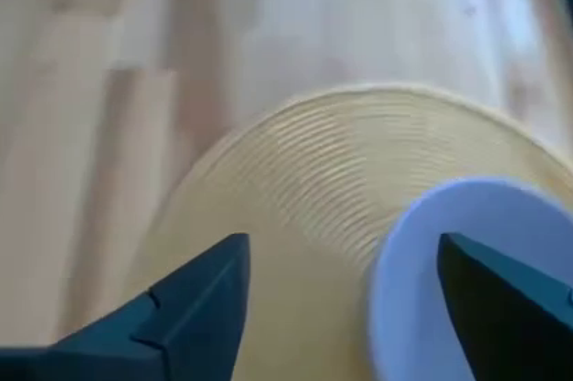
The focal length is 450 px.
The forward offset of the bowl at (422, 286) from the gripper's fingertips along the gripper's axis is 0.123 m.
